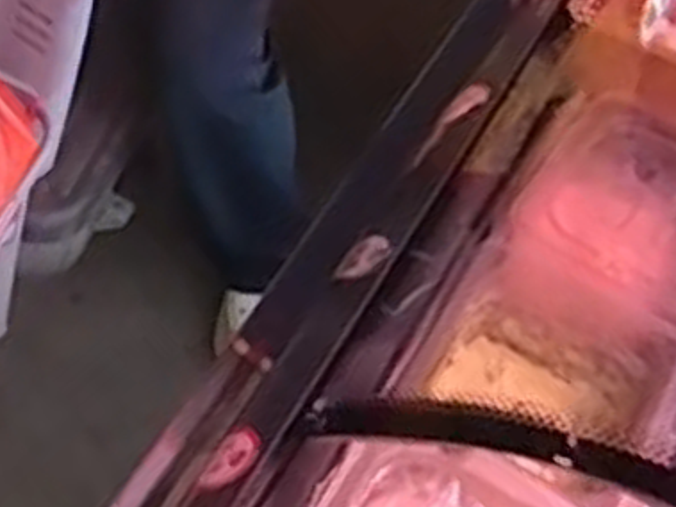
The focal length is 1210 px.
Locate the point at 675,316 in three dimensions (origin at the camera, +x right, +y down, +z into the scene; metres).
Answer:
(0.225, 0.044, 0.883)

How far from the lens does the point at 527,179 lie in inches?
36.90

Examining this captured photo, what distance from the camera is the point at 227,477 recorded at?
27.58 inches

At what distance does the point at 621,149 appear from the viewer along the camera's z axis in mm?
960

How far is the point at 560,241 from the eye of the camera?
91.0 cm

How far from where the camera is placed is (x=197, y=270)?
1846 millimetres

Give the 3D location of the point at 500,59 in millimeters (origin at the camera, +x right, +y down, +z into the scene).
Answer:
(123, -152, 994)

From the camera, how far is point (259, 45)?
1487mm

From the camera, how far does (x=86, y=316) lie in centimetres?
184.6

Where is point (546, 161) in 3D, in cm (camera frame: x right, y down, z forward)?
(15.3, -6.9, 96.0)

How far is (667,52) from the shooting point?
1008mm

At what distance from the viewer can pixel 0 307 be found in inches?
54.66
